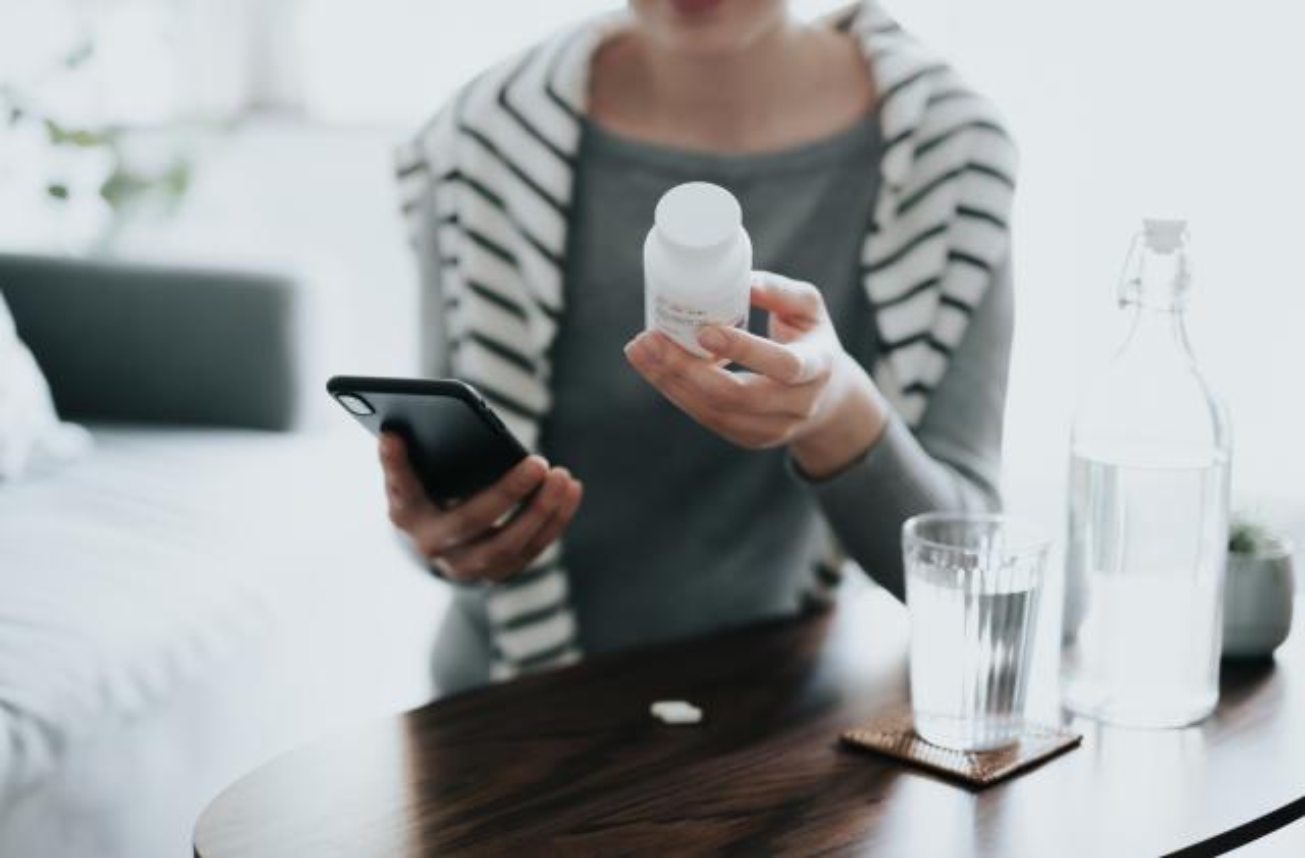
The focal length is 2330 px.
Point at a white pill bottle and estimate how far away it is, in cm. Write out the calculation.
Position in the image: (696, 263)
Opposite edges: (690, 351), (702, 182)
Span in pixels = √((702 − 690)² + (351 − 182)²) = 169 px
Physical span ≈ 9.1 cm
Depth = focal length × physical span / span in pixels = 2330 × 9.1 / 169 = 125.5 cm
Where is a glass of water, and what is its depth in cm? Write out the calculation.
Position in the image: (971, 624)
Opposite edges: (969, 748), (973, 514)
Span in pixels = √((973 − 969)² + (748 − 514)²) = 234 px
Physical span ≈ 13.4 cm
Depth = focal length × physical span / span in pixels = 2330 × 13.4 / 234 = 133.4 cm
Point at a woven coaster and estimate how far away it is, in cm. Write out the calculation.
Position in the image: (961, 761)
Opposite edges: (843, 738), (1081, 740)
Span in pixels = √((1081 − 843)² + (740 − 738)²) = 238 px
Physical span ≈ 13.6 cm
Depth = focal length × physical span / span in pixels = 2330 × 13.6 / 238 = 133.1 cm
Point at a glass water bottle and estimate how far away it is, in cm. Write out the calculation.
Position in the image: (1146, 510)
Opposite edges: (1138, 722), (1159, 221)
Span in pixels = √((1159 − 1138)² + (722 − 221)²) = 501 px
Physical span ≈ 30.2 cm
Depth = focal length × physical span / span in pixels = 2330 × 30.2 / 501 = 140.5 cm
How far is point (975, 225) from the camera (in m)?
1.707
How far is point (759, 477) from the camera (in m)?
1.813
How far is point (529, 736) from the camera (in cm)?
138.3
